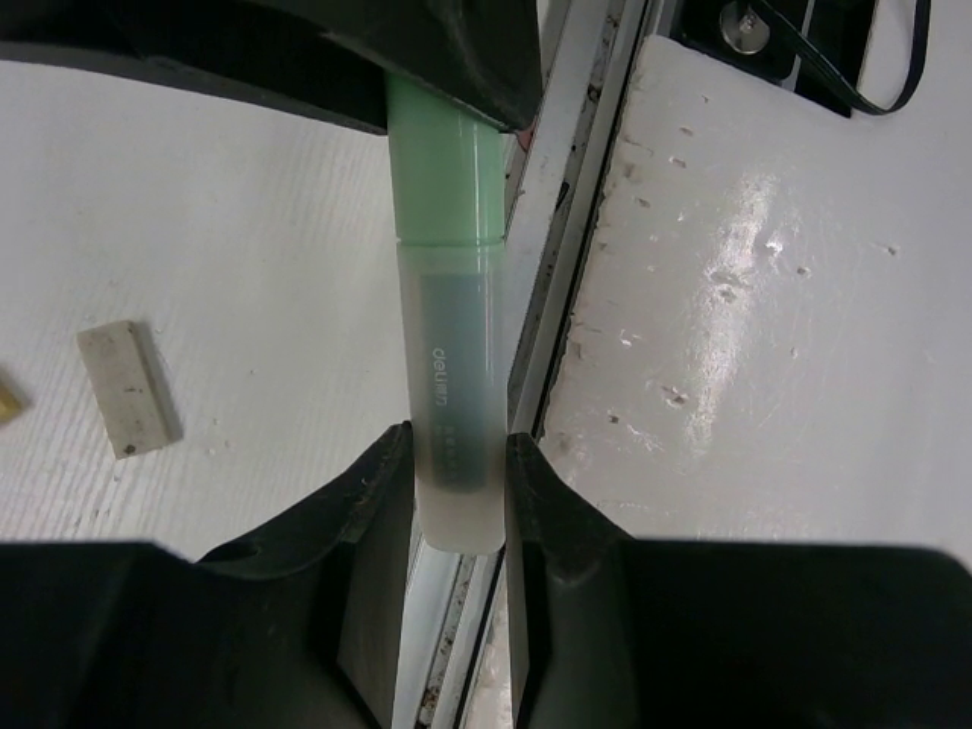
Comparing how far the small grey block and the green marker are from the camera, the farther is the small grey block.
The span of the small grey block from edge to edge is 2.2 centimetres.
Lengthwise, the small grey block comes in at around 5.3 centimetres.
